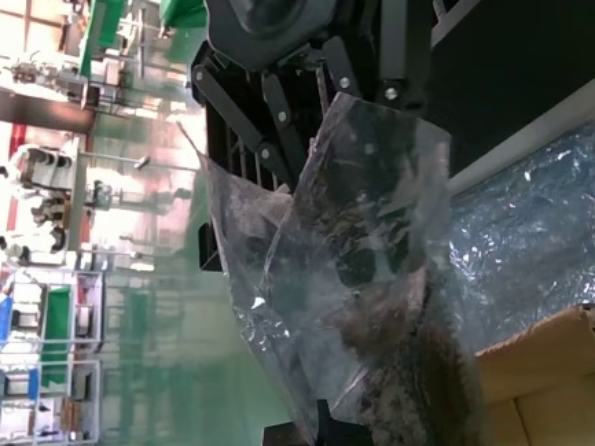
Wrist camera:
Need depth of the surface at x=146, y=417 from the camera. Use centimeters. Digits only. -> 467.3
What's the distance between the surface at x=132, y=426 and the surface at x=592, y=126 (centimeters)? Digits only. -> 531.0
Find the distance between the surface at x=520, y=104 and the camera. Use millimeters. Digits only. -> 424
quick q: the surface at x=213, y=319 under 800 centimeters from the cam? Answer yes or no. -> yes
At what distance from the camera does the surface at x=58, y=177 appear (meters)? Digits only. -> 4.615
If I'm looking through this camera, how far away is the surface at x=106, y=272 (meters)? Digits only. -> 6.871
